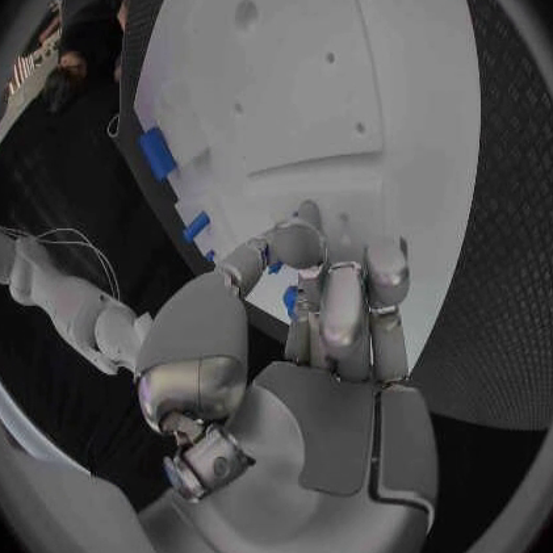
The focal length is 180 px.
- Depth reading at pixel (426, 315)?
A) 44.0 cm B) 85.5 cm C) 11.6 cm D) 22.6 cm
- C
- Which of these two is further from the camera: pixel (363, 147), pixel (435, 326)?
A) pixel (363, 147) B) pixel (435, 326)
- B
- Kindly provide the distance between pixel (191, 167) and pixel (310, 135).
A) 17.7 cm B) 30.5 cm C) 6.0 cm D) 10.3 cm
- A
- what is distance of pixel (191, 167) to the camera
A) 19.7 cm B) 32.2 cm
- A
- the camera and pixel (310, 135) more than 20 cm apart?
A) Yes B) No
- B
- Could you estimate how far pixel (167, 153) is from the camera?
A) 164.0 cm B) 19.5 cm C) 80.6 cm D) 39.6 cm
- B
